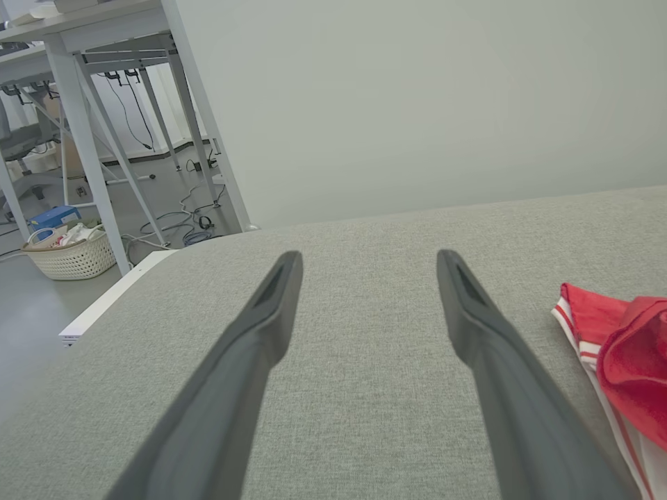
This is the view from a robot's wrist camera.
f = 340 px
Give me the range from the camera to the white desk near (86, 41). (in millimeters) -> That's 862 mm.
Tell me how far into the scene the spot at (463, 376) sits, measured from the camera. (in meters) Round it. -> It's 0.24 m away.
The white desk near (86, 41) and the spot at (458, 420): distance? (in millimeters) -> Approximately 1162 mm.
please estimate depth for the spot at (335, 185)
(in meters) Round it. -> It's about 0.74 m away.
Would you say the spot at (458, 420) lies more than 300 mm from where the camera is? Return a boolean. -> False
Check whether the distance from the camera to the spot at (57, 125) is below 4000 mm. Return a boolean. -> True
